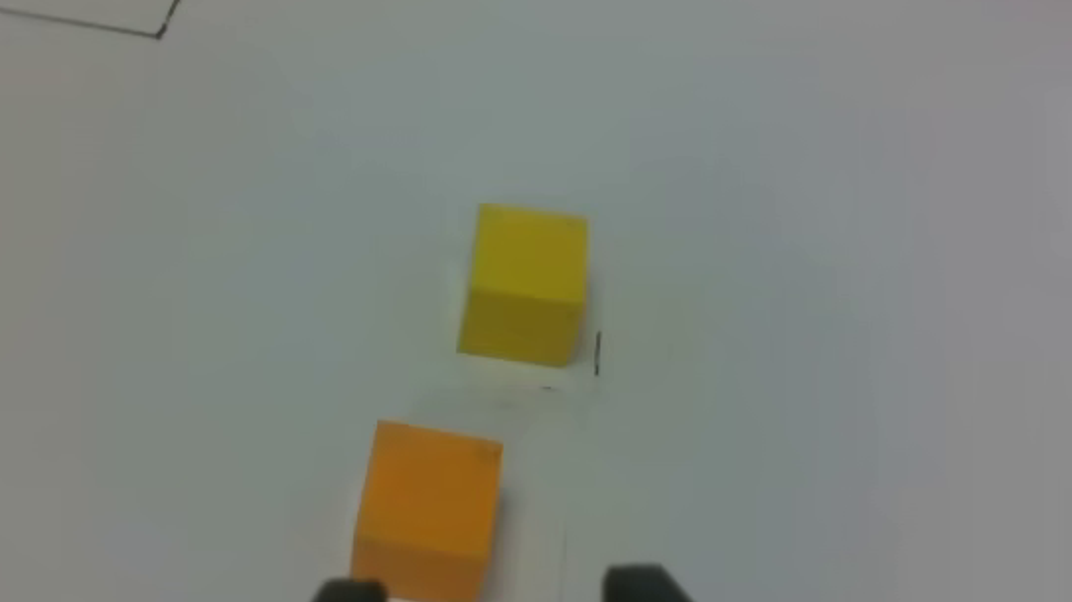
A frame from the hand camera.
1. Give me the depth of the yellow cube near (524, 279). Give it in inches. Spell it out.
Sixteen inches.
2. What's the z-distance of the orange cube near (431, 514) from the camera, in inches? Spell it out.
Fourteen inches.
3. Determine whether the yellow cube near (524, 279) is wider than 0.76 inches. Yes or no?
Yes.
4. Does the orange cube near (431, 514) fit in 2.7 inches of space side to side? Yes or no?
Yes.
